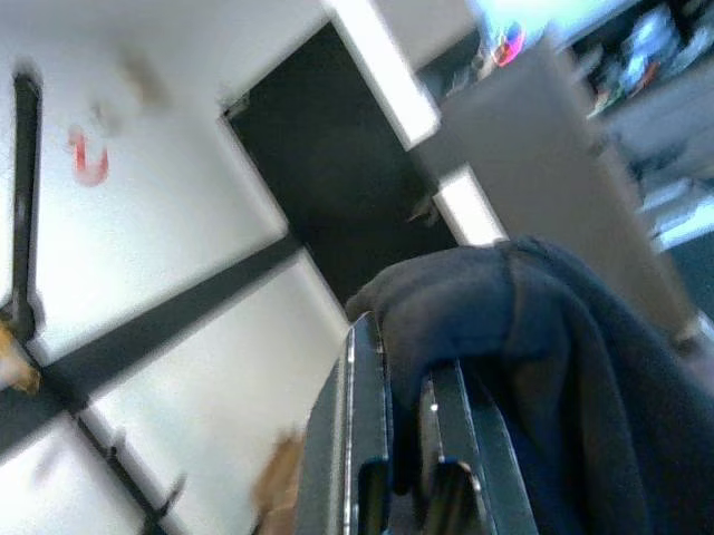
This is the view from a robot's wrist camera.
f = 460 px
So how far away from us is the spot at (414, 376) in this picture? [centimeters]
roughly 7.7 cm

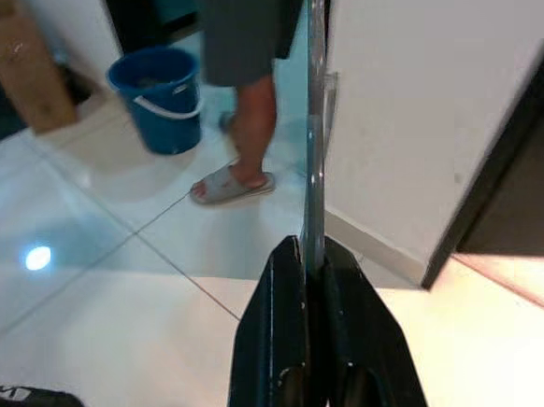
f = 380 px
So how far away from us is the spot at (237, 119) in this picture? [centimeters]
roughly 95.9 cm

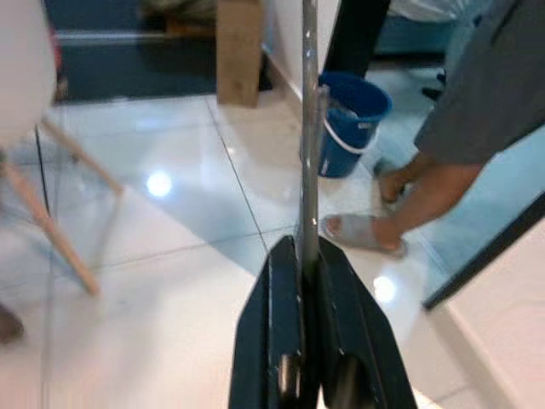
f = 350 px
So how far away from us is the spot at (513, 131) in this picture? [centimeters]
roughly 63.6 cm

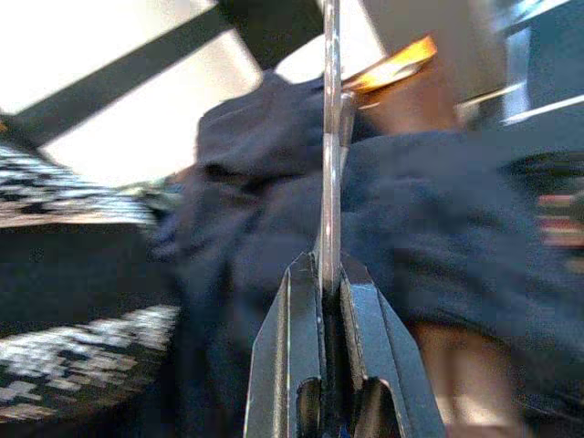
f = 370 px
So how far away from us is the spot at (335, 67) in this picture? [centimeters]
roughly 10.7 cm

